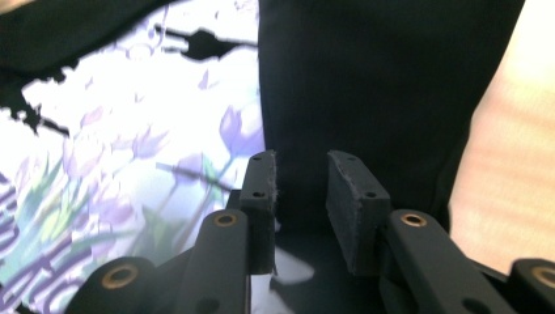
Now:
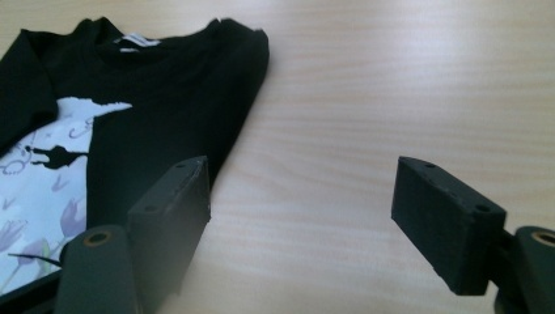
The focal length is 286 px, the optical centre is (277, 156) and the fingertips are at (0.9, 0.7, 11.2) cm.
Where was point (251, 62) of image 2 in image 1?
out of view
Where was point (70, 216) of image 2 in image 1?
[232, 128]
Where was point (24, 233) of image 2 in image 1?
[172, 140]
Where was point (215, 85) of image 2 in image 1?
out of view
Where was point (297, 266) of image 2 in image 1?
out of view
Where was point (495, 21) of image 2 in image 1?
out of view
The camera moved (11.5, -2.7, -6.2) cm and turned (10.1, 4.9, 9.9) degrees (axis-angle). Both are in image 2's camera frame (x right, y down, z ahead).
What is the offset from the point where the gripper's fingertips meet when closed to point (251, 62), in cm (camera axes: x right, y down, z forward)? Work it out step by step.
In image 1: out of view, so can't triangulate
Depth by eye ≈ 24.0 cm
Right of the camera = (x − centre x) × depth ÷ focal length = (251 − 277) × 24.0 ÷ 286 = -2.2 cm
Down from the camera = (y − centre y) × depth ÷ focal length = (62 − 156) × 24.0 ÷ 286 = -7.9 cm
Offset = (right, down, depth) − fingertips = (-2.2, -7.9, 24.0) − (0.9, 0.7, 11.2) = (-3.1, -8.6, 12.8) cm
Would closing now pinch that exact spot? no
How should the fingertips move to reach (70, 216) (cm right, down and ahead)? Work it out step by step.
In image 1: (232, 128)
Lens distortion: small
Corrected for the turn = (232, 128) rotated by (-10.1, -4.9, -9.9) degrees = (207, 189)
Disparity in x = 207 − 70 = 137 px
Pixels from centre = 207 − 277 = -70 px
Depth = (focal length × move right − pixels from centre × move ahead) ÷ disparity = (286 × 11.5 − (-70) × (-6.2)) ÷ 137 = (3289 − 434) ÷ 137 = 2855 ÷ 137 = 20.8 cm
Right of the camera ≈ -15.2 cm
Down from the camera ≈ 4.4 cm
Offset = (right, down, depth) − fingertips = (-15.2, 4.4, 20.8) − (0.9, 0.7, 11.2) = (-16.1, 3.7, 9.6) cm
Would closing now pinch that exact spot? no
